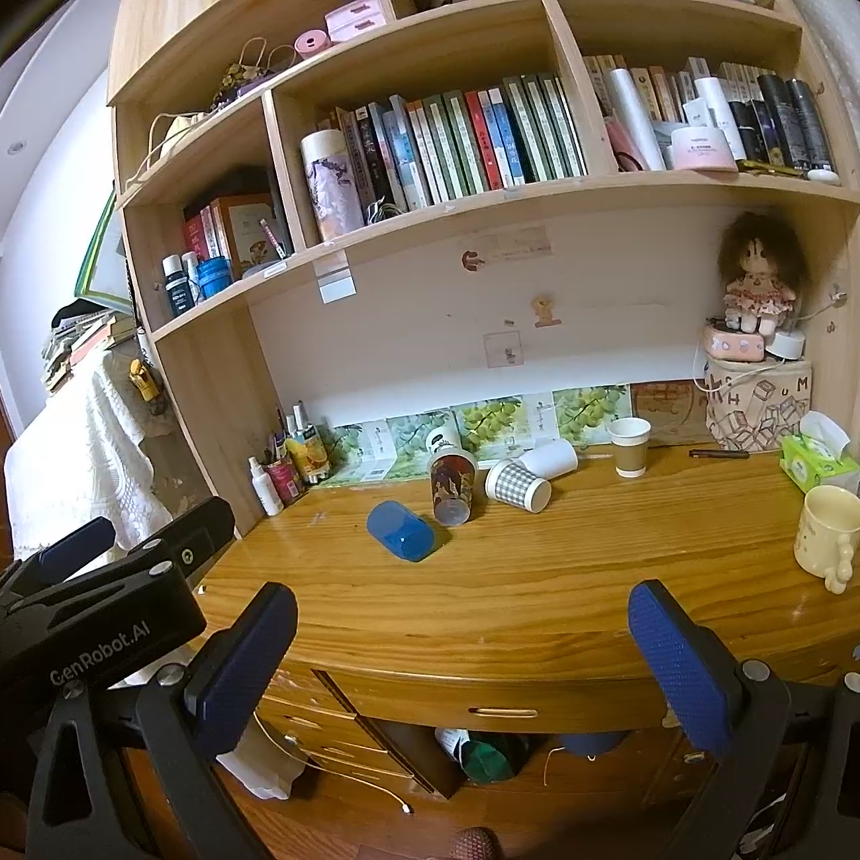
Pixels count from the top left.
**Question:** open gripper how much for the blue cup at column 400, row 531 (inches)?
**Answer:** 2.7 in

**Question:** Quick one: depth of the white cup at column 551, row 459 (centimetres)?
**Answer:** 67.3 cm

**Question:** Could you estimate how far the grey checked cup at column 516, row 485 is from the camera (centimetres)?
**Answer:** 61.2 cm

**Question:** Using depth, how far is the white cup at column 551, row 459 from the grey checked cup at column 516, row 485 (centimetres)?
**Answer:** 10.0 cm

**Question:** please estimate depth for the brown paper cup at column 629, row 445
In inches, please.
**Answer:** 24.1 in

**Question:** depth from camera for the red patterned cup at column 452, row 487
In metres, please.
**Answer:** 0.632 m

